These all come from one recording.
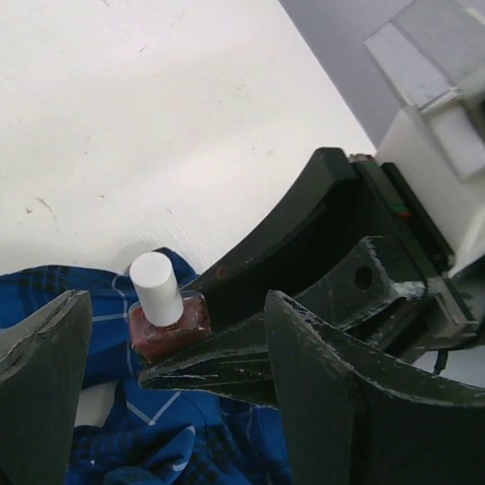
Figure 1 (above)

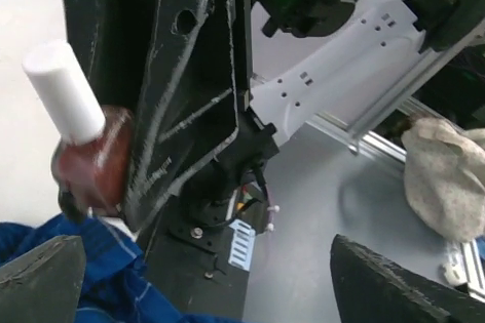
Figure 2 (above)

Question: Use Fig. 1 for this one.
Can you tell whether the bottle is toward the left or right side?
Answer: left

